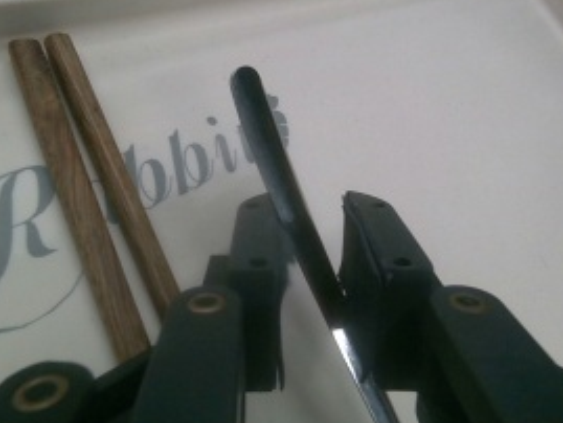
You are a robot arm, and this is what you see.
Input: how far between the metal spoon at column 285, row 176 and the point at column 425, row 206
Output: 9.3 centimeters.
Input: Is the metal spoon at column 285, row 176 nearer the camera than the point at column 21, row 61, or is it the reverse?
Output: The metal spoon at column 285, row 176.
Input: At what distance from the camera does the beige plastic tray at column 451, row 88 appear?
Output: 20.0 centimeters.
